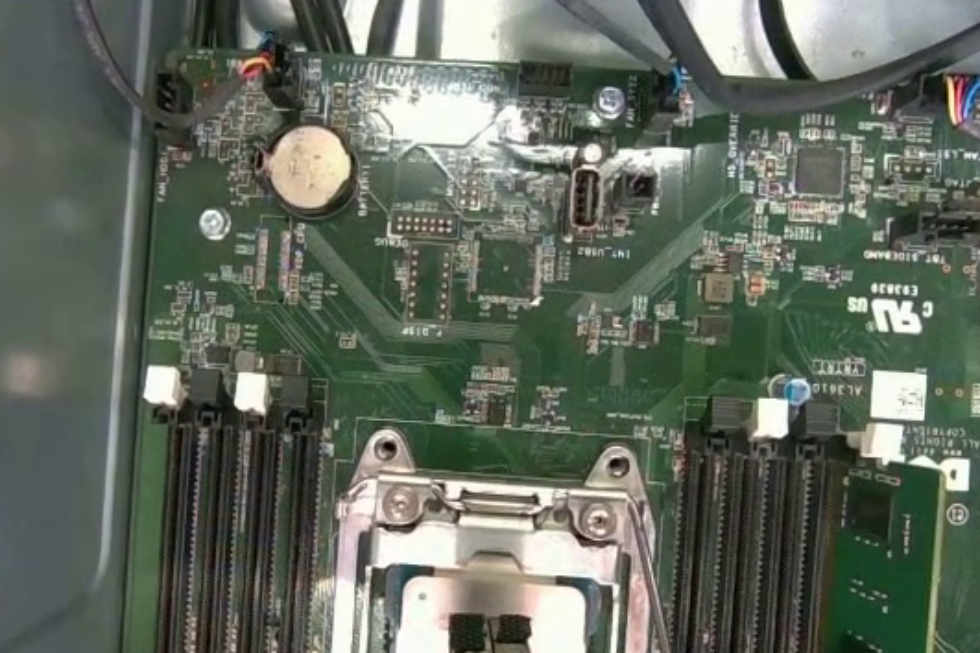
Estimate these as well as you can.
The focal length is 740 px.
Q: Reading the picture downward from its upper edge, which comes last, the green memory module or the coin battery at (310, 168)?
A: The green memory module
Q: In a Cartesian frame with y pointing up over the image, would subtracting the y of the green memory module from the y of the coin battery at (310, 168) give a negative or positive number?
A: Positive
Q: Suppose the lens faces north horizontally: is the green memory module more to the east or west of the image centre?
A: East
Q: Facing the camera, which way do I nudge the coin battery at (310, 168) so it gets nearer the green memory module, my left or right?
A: Left
